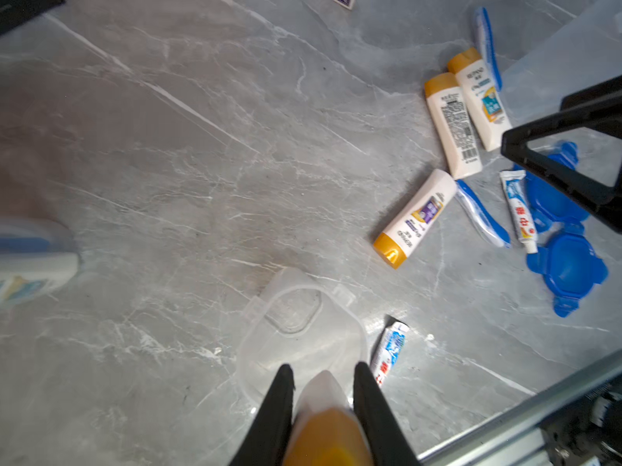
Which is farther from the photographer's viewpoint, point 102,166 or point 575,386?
point 575,386

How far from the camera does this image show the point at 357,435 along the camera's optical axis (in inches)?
2.49

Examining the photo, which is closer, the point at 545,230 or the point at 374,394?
the point at 374,394

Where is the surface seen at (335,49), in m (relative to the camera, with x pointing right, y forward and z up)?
(0.030, 0.308, 0.206)

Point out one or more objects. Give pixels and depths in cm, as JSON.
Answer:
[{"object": "white gold-capped bottle", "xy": [324, 397], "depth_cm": 7.7}]

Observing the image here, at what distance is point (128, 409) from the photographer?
273 mm

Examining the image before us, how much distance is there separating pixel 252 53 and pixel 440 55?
238 millimetres

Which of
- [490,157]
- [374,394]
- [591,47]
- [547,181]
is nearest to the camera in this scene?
[374,394]

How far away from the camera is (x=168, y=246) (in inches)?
11.04

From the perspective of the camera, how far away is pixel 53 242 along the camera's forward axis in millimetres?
247

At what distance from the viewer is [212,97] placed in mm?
289

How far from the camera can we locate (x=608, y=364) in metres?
0.35

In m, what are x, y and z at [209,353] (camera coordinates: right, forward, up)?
(-0.107, 0.284, -0.119)

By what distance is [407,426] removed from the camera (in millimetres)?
313

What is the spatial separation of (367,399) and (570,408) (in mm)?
471

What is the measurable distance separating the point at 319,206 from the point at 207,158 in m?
0.13

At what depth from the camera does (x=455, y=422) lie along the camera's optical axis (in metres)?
0.32

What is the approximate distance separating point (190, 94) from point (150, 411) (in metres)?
0.31
